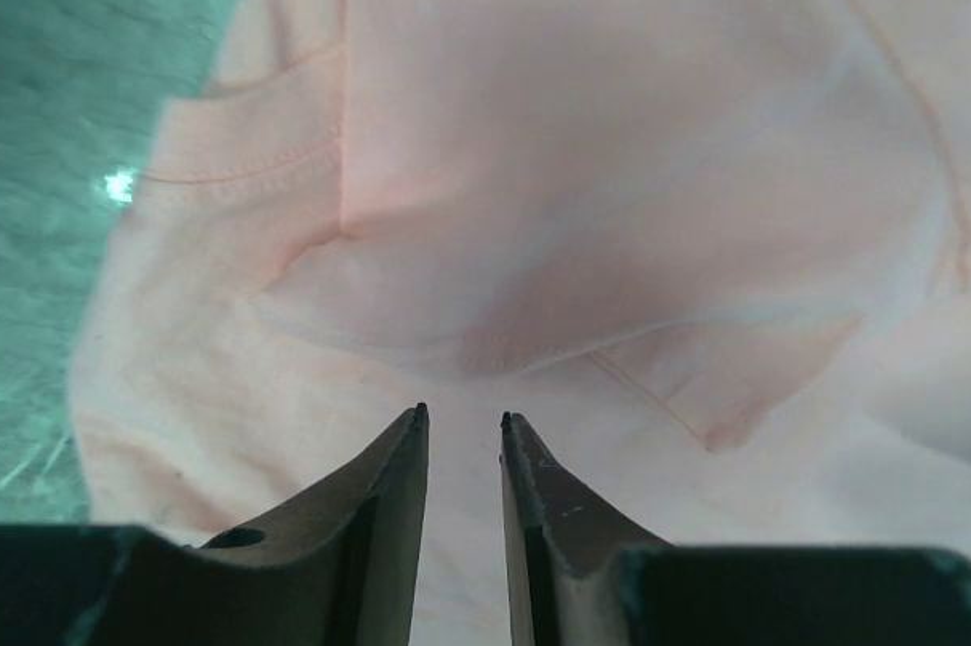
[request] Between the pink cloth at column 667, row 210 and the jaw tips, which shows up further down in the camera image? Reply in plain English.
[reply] The jaw tips are further down in the camera image.
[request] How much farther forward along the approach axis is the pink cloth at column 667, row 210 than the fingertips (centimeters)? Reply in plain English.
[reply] 6.7 cm more.
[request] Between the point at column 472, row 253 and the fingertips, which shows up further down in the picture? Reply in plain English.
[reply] In the picture, the fingertips appear further down.
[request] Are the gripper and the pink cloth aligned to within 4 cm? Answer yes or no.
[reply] No
